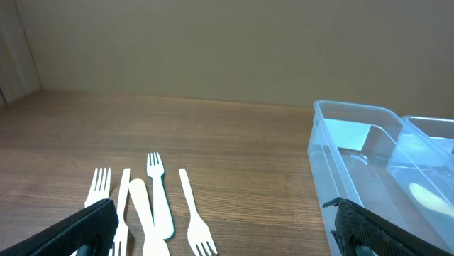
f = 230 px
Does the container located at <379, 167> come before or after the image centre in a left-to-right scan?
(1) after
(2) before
1
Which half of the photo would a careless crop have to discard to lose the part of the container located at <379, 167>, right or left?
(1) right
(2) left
1
